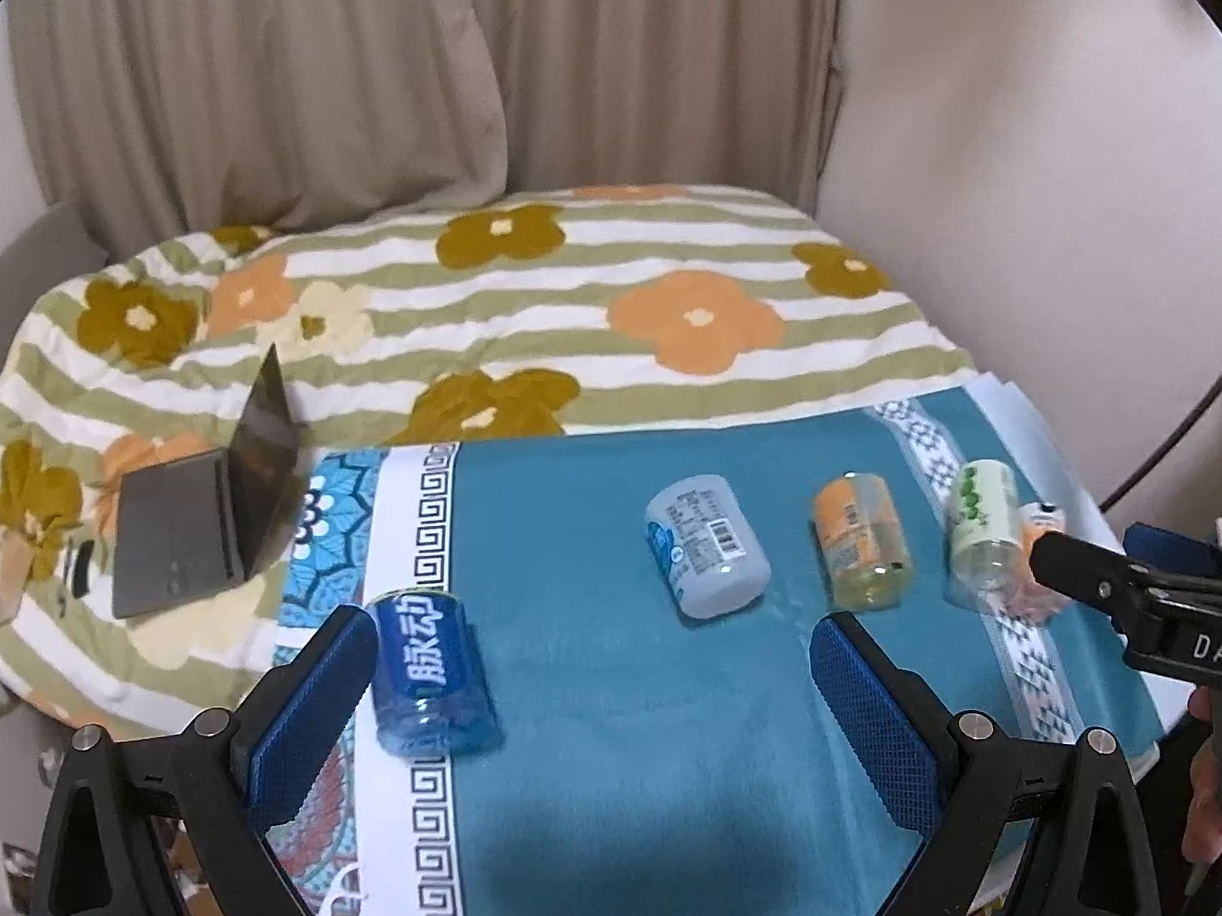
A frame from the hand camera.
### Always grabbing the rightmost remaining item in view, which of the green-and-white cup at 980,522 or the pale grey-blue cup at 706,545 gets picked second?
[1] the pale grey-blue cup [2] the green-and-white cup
[1] the pale grey-blue cup

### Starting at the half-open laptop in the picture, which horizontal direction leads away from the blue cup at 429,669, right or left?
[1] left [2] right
[1] left

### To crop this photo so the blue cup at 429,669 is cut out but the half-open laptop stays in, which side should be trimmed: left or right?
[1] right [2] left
[1] right

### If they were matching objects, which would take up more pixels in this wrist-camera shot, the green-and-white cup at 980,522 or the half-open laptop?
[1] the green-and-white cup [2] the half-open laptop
[1] the green-and-white cup

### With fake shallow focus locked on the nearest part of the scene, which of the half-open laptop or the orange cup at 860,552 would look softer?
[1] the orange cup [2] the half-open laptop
[2] the half-open laptop

